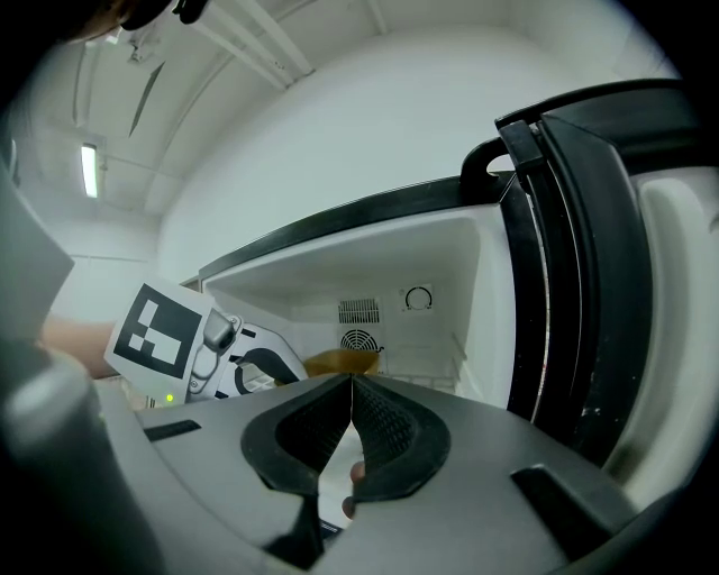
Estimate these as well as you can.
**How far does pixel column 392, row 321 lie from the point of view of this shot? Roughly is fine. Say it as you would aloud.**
Three hundred twelve millimetres

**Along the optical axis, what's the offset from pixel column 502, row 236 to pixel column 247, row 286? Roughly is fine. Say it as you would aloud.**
One hundred eighty-one millimetres

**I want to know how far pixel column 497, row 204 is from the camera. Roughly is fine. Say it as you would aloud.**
Seventy-four millimetres

